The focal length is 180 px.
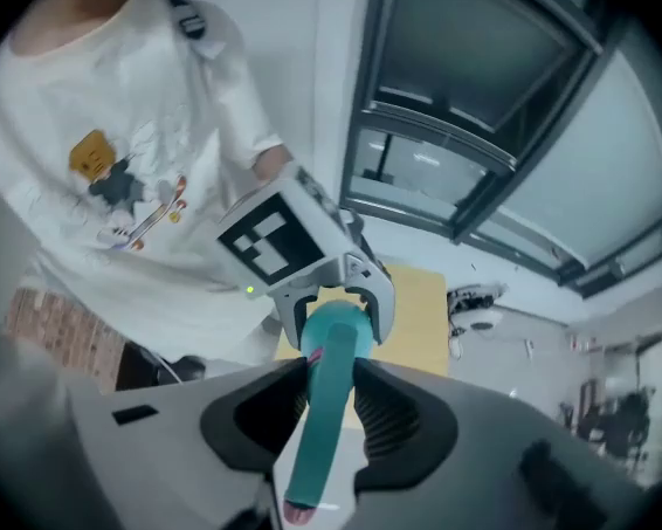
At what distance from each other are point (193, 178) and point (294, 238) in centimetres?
22.2

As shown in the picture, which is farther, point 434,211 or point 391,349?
point 434,211

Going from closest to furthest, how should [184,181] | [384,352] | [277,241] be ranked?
[277,241] < [184,181] < [384,352]

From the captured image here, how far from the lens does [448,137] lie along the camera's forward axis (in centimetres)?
68.6

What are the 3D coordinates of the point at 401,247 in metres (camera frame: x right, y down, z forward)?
(0.523, -0.133, 1.256)

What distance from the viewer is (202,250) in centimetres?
23.7

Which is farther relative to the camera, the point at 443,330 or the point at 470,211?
the point at 470,211

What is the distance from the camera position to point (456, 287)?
1.170 metres

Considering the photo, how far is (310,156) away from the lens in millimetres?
695

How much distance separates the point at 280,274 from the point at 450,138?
1072mm

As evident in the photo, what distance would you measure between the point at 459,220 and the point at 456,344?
1.050 metres

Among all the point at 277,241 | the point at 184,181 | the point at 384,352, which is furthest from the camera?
the point at 384,352

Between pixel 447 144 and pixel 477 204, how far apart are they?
0.560 m

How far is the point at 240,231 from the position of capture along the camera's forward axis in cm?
9.3

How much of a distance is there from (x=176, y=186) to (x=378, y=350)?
666 mm

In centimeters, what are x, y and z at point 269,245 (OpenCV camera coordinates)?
(-3.6, -1.2, 10.0)

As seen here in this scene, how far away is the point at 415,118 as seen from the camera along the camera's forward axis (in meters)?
0.667

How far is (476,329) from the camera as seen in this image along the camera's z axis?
3.714ft

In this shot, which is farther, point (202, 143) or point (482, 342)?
point (482, 342)

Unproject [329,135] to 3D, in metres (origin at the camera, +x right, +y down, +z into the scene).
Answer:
(-0.006, -0.501, 0.599)

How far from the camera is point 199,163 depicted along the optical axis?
7.76 inches

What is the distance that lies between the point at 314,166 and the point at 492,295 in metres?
1.584

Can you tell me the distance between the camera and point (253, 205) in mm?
87
